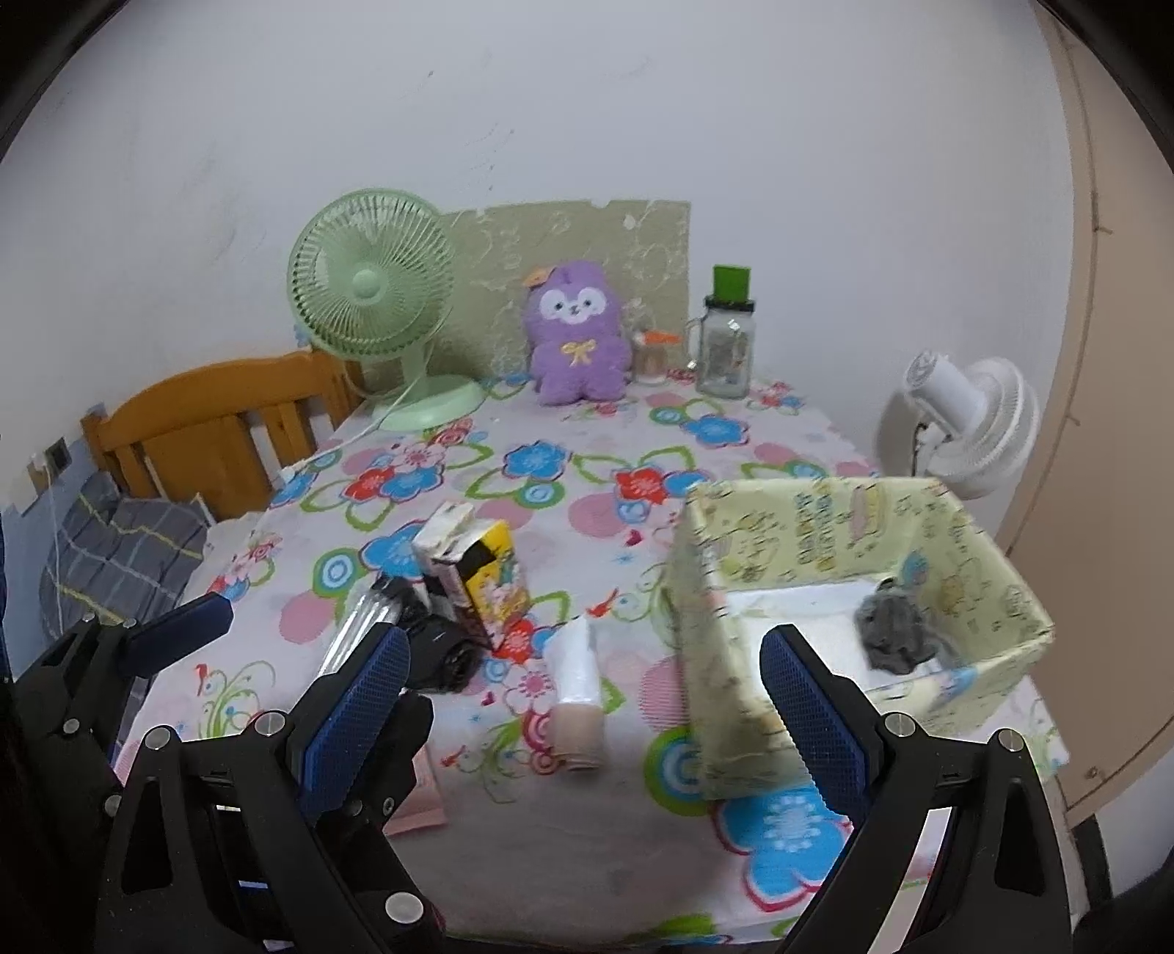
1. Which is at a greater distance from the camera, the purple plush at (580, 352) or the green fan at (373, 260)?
The purple plush.
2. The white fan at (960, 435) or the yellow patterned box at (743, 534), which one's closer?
The yellow patterned box.
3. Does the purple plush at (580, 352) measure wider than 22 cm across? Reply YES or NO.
NO.
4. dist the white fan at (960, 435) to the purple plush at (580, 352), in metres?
0.679 m.
